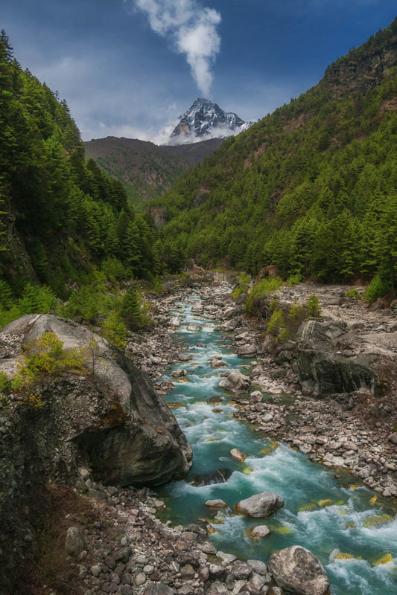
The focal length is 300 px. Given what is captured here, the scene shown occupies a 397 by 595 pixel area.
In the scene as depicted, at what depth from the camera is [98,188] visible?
239ft

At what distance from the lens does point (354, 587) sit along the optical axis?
884 cm

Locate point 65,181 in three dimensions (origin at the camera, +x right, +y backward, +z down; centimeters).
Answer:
(-2022, -4591, -1757)

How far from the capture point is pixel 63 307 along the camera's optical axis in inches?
1090

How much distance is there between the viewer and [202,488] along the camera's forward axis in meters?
12.9

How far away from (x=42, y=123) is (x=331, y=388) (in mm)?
73284

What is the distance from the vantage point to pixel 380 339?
2062 cm

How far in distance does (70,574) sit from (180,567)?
3089 millimetres

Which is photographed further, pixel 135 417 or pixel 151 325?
pixel 151 325

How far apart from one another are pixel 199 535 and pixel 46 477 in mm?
5344

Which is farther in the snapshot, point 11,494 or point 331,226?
point 331,226

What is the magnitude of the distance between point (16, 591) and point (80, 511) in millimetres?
2437

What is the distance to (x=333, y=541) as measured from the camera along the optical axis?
34.2 ft

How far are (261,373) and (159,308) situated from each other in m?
28.1

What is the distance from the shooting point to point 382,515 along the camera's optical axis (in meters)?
11.3

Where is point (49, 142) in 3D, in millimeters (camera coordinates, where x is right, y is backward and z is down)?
(-24393, -49562, -25429)

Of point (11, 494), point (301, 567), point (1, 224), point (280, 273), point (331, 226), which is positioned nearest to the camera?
point (11, 494)

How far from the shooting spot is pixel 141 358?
2742 cm

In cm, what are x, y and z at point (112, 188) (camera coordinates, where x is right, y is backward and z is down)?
(-2260, -7919, -2855)

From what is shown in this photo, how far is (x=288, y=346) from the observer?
26.1m

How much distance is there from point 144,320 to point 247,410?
19.2 metres

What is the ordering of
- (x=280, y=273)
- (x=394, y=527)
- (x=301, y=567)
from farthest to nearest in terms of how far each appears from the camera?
(x=280, y=273), (x=394, y=527), (x=301, y=567)

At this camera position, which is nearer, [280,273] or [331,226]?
[331,226]
